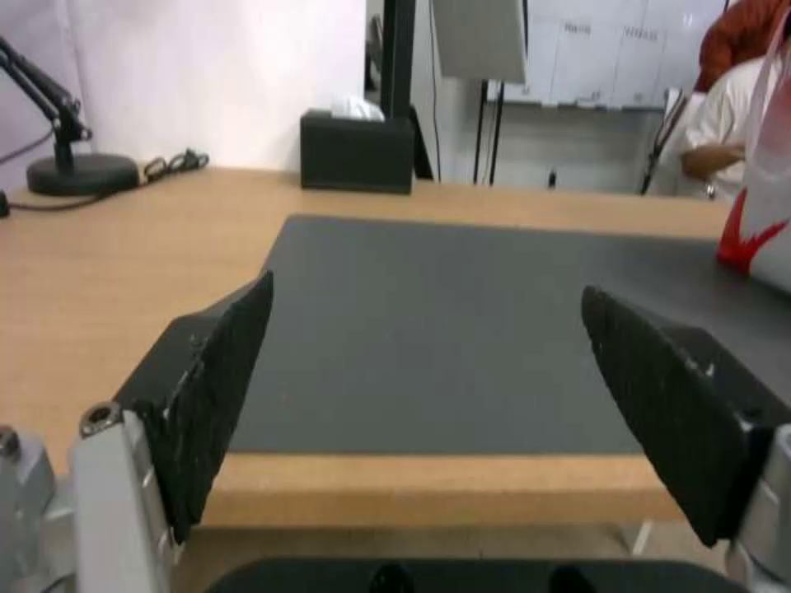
Question: How long is the black tissue box, measured along its longest visible side (cm)?
Answer: around 19.9 centimetres

Question: What's the as-the-crow-flies distance from the black tissue box at pixel 355,155 to the bag at pixel 756,237 (cm)?
Answer: around 58.5 centimetres

